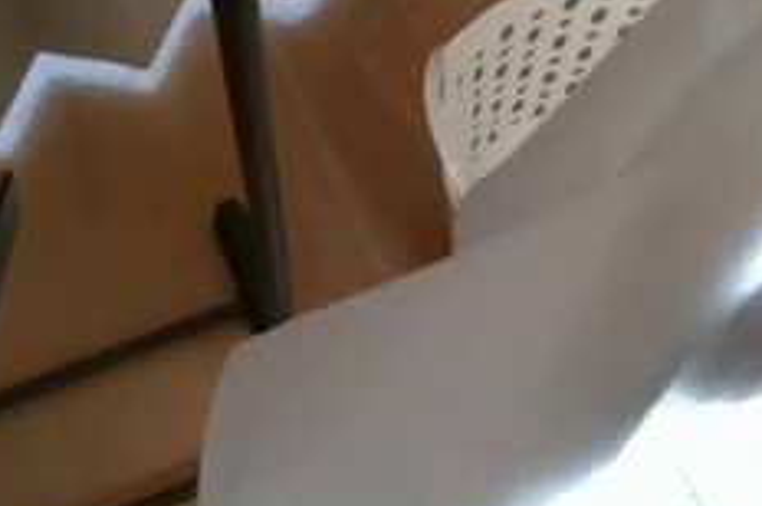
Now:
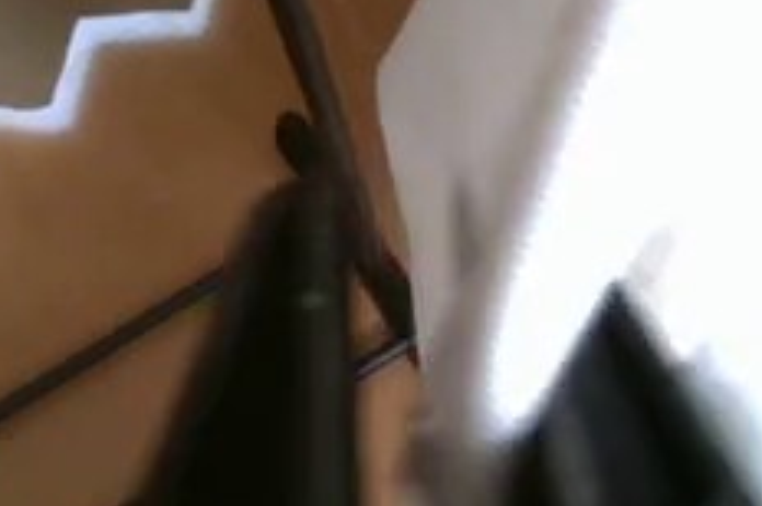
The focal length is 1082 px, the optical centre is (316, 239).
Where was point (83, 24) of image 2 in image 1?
[42, 59]
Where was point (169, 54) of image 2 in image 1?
[119, 105]
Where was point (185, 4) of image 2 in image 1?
[144, 63]
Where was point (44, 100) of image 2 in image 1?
out of view
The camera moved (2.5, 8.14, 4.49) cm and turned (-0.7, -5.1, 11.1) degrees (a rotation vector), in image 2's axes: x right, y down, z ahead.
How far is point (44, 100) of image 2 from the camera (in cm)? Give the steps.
In image 1: out of view, so can't triangulate
Depth by eye ≈ 123.7 cm
